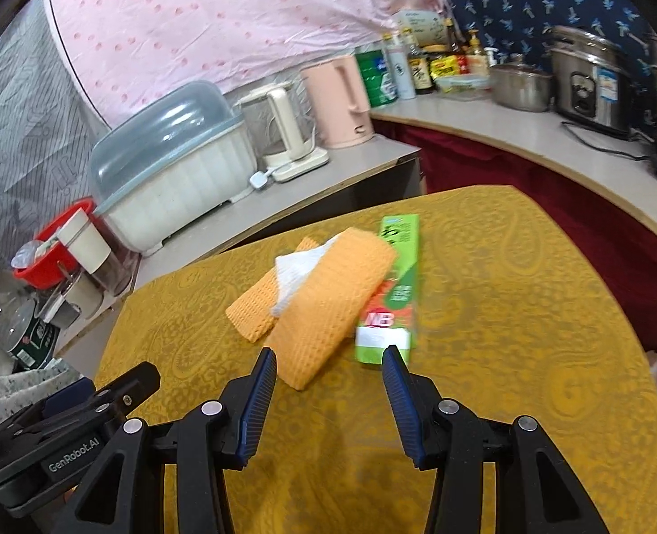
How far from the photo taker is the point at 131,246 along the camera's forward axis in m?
0.527

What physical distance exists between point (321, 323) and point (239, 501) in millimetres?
162

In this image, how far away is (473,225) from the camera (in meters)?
0.289

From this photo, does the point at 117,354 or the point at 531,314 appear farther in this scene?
the point at 117,354

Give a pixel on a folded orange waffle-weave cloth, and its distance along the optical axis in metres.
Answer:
(322, 308), 0.218 metres

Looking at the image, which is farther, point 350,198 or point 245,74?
point 245,74

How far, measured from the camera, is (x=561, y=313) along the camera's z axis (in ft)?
0.583

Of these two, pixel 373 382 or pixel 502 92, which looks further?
pixel 502 92

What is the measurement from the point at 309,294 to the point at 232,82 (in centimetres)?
70.8

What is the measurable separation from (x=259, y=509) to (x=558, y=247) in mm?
374

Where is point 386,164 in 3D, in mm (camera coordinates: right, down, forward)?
(120, -217, 549)

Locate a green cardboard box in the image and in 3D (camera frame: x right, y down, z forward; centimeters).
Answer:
(392, 288), at (5.2, 1.8, 22.2)

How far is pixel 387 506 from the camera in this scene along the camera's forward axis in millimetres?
124

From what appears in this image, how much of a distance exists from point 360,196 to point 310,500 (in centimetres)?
54.3

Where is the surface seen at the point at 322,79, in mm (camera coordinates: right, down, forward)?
(-16, -455, 562)

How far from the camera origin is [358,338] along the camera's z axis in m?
0.201

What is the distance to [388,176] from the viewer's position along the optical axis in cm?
62.5

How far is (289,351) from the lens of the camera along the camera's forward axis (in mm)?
214

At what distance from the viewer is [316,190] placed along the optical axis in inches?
20.83
